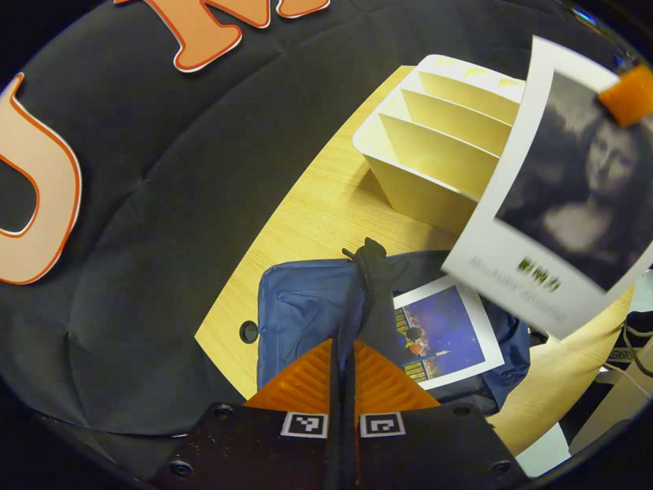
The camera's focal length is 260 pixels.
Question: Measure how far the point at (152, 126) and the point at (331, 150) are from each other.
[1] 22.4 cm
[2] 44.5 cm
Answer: 2

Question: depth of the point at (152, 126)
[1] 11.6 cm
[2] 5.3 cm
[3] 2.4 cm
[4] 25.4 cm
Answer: 4

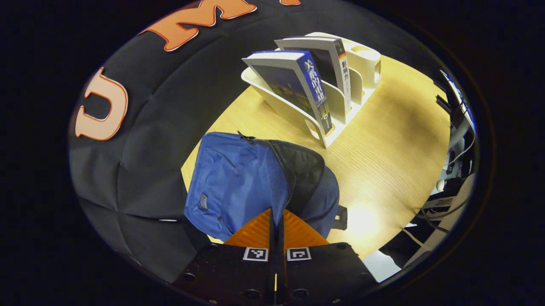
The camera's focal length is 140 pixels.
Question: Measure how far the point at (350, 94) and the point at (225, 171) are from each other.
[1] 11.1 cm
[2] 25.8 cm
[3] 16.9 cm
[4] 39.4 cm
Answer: 4

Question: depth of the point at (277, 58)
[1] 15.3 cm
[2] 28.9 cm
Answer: 1

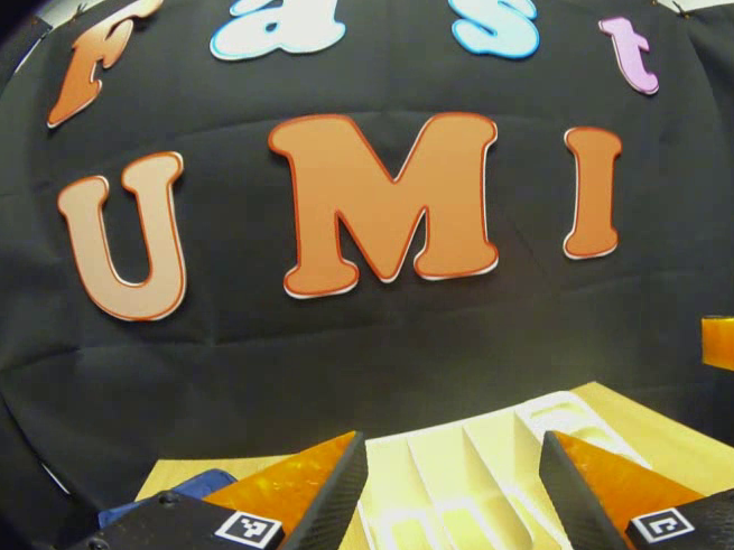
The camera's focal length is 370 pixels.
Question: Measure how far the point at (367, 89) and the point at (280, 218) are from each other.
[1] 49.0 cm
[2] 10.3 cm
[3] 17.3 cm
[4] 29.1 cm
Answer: 4

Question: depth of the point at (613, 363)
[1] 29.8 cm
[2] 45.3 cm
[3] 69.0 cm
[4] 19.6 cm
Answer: 3

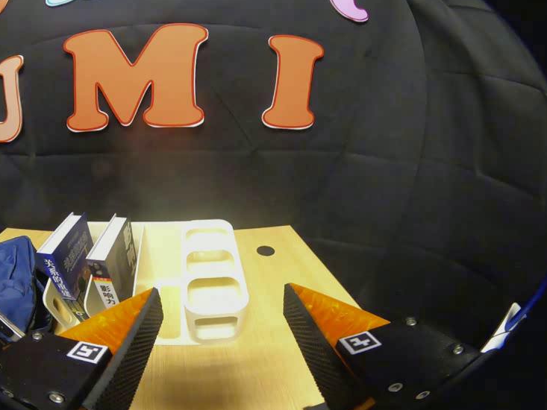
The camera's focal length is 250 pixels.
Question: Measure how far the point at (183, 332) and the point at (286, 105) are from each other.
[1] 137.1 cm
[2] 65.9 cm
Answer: 2

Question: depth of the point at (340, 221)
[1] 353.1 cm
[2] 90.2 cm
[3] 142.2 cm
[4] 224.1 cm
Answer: 2

